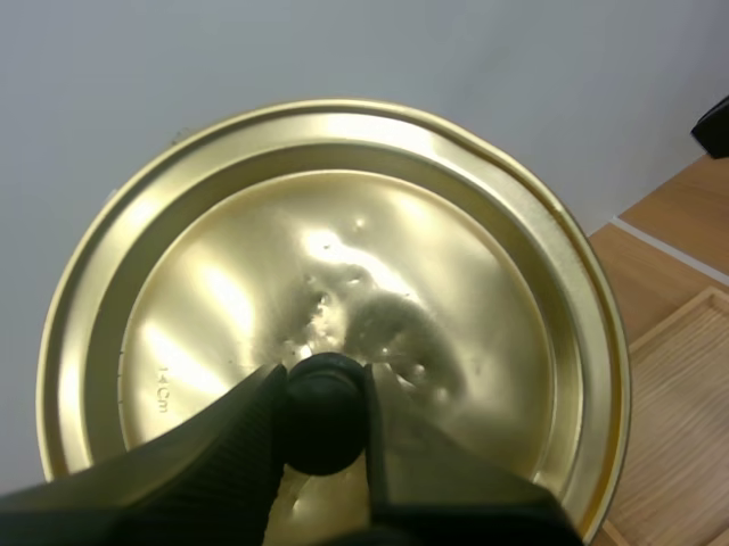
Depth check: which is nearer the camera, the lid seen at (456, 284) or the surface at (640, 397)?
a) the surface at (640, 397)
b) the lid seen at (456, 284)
b)
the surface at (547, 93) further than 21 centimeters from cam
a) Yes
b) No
a)
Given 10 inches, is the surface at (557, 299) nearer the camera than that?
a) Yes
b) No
a)
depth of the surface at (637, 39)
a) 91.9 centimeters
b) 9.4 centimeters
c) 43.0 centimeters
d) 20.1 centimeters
c)
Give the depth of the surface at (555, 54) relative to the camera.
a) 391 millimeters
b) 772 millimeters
a)
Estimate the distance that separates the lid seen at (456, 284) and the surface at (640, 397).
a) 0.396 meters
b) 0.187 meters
a)
